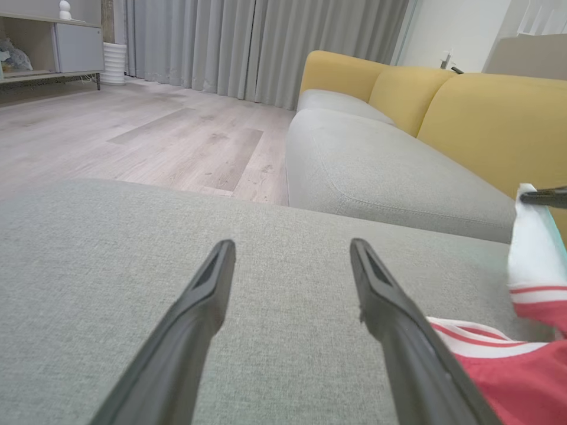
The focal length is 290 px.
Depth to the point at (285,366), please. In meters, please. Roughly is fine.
0.18

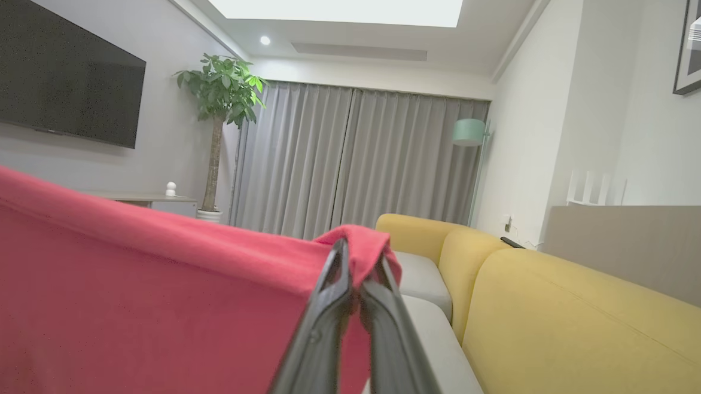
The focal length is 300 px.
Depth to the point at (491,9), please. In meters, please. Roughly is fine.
2.35

